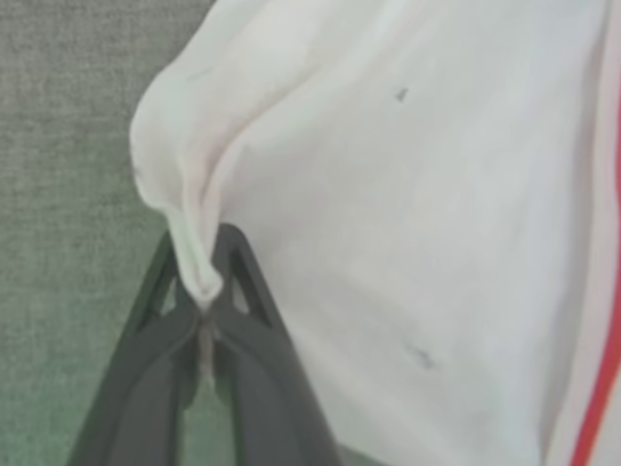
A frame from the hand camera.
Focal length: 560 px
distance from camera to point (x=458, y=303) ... 11 centimetres
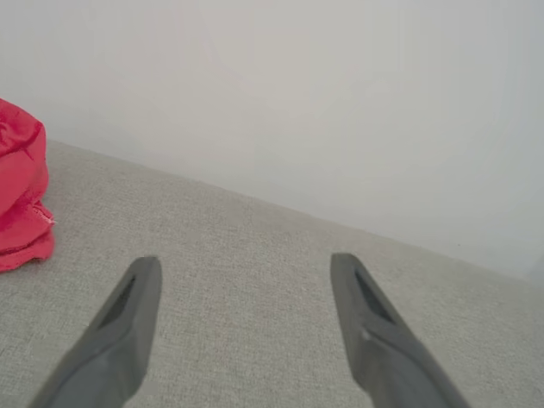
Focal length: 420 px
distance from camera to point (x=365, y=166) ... 67 centimetres
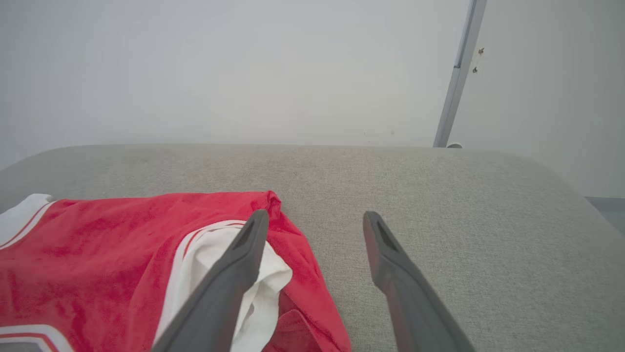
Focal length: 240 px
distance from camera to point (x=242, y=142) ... 65 centimetres
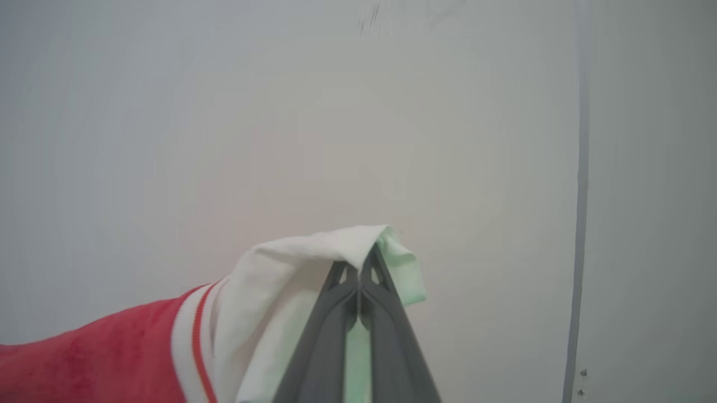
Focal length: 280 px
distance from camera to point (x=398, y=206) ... 37 centimetres
